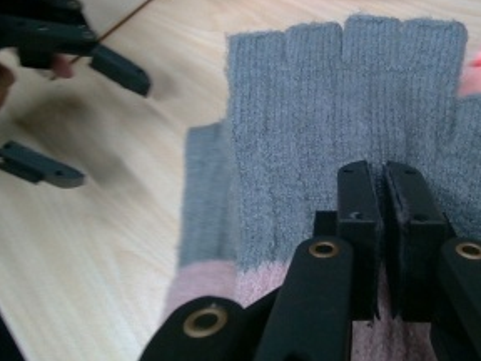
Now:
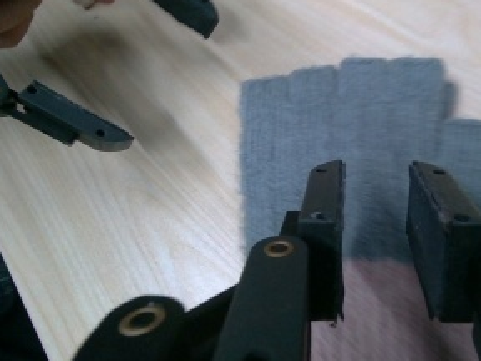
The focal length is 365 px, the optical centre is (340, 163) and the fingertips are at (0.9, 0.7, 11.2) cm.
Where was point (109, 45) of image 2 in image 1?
[70, 108]
